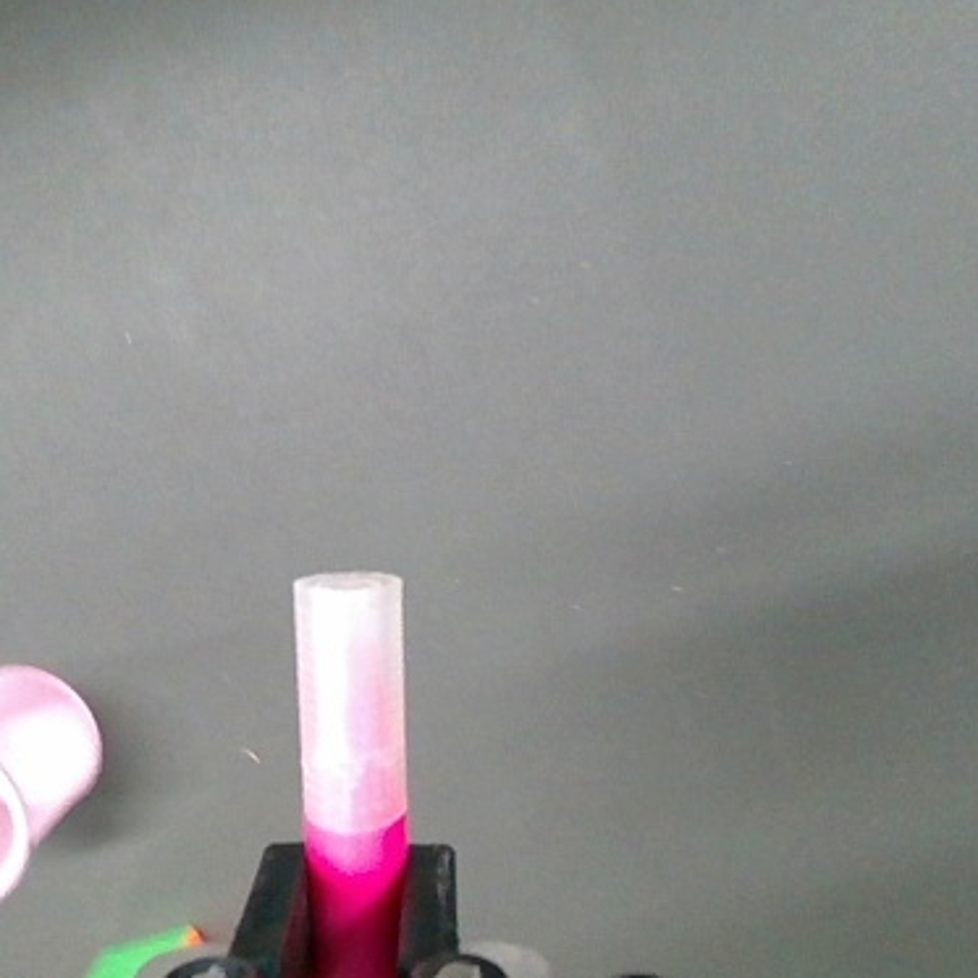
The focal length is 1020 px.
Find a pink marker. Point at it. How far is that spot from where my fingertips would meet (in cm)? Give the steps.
Where the fingertips would meet: pixel (361, 948), depth: about 16.4 cm
Pink marker: pixel (350, 617), depth: about 14.5 cm
Forward = object depth - fingertip depth = 14.5 - 16.4 = -1.9 cm
Right of the fingertips: about 0.0 cm
Down from the fingertips: about -5.5 cm
Distance = sqrt(forward^2 + right^2 + down^2) = sqrt((-1.9)^2 + 0.0^2 + (-5.5)^2) = 5.8 cm
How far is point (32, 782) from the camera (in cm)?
47.2
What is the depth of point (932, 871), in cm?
52.7
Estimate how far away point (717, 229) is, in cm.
46.0
